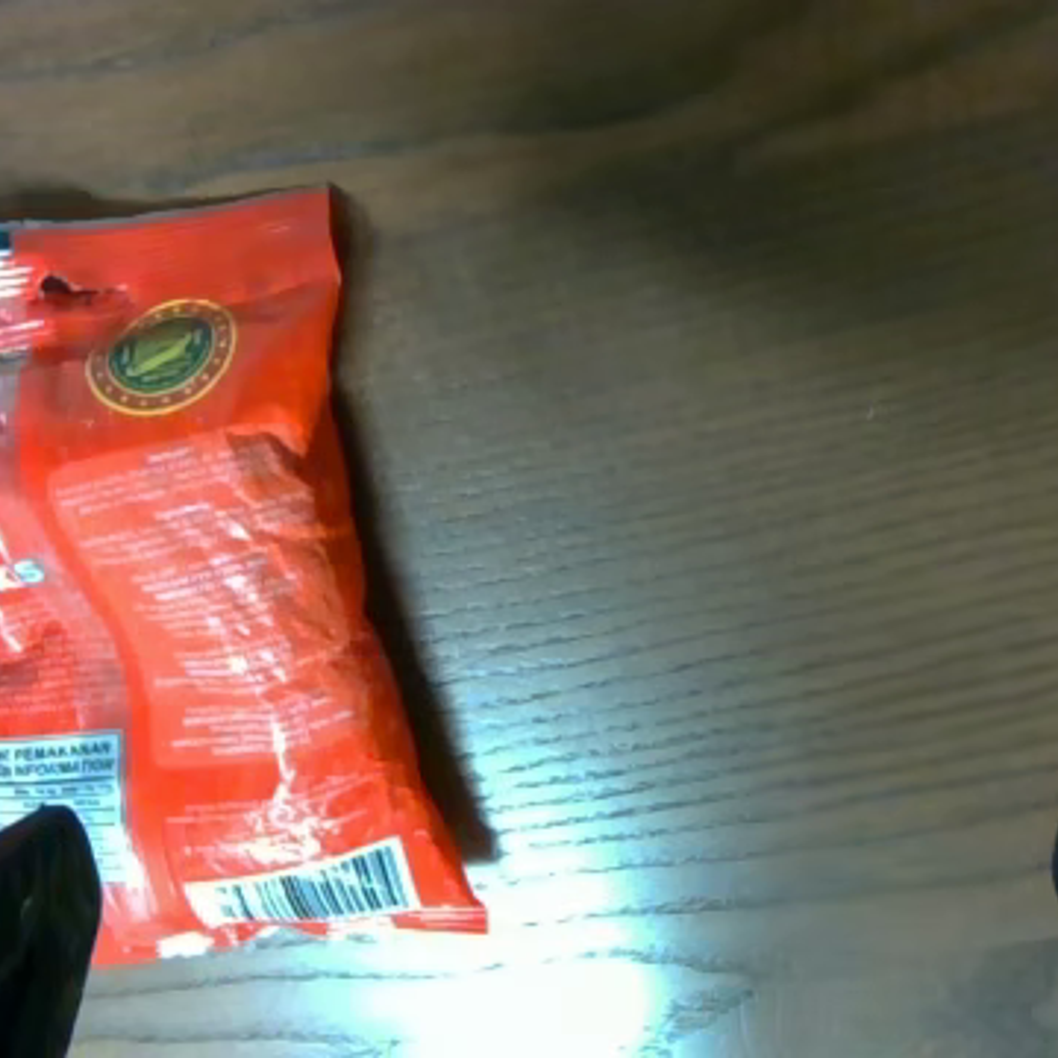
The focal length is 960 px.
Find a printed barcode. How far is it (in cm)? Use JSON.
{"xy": [348, 886], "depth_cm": 19.2}
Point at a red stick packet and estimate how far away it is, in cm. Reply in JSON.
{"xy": [69, 371], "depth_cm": 18.2}
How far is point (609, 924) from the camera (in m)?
0.221
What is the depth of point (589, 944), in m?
0.222
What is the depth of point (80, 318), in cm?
18.9
